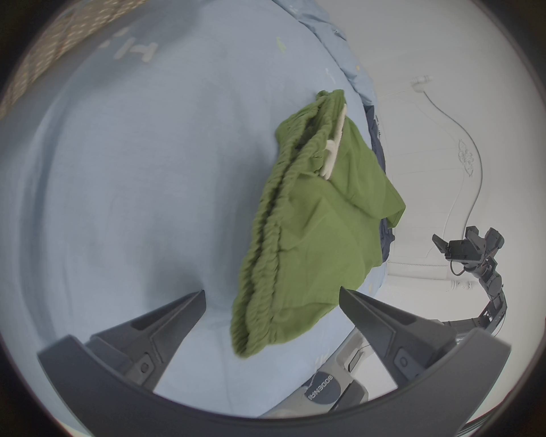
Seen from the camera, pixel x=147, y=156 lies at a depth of 66 millimeters.
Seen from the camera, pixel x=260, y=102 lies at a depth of 123 millimeters.
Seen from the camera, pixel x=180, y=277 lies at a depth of 80 millimeters.
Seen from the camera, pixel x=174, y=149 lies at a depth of 77 millimeters.
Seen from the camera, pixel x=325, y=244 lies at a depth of 150 millimeters.
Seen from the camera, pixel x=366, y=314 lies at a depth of 62 millimeters.
